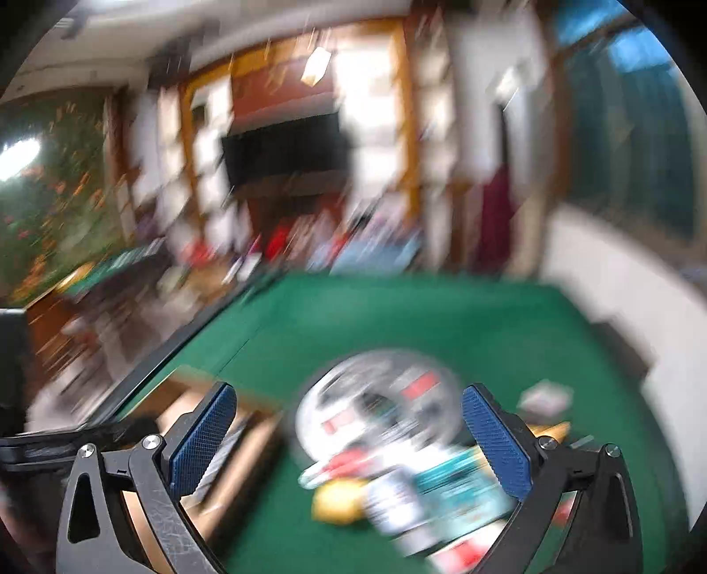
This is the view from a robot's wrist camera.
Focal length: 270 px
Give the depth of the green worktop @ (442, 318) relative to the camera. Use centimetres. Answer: 49.9 centimetres.
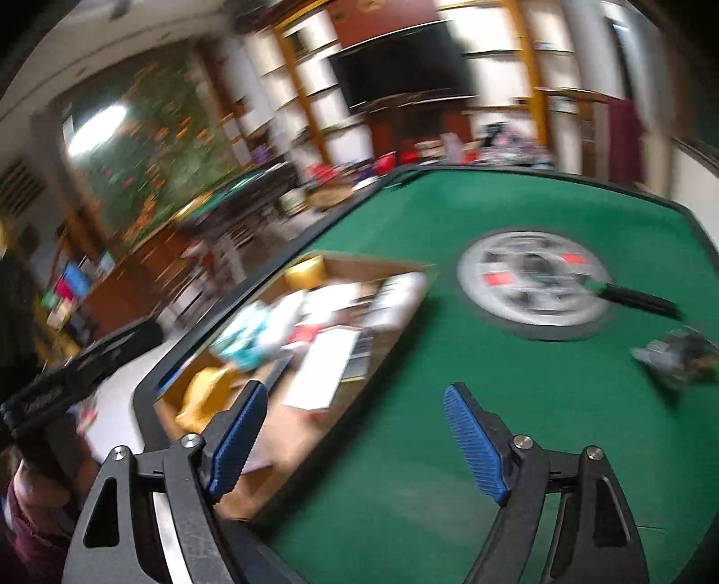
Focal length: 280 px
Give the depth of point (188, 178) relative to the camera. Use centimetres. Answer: 246.8 centimetres.
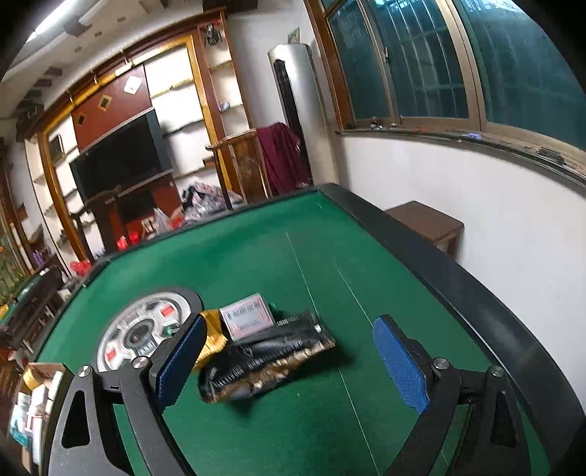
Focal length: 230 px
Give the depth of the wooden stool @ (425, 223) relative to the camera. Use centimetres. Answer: 90.8 centimetres.
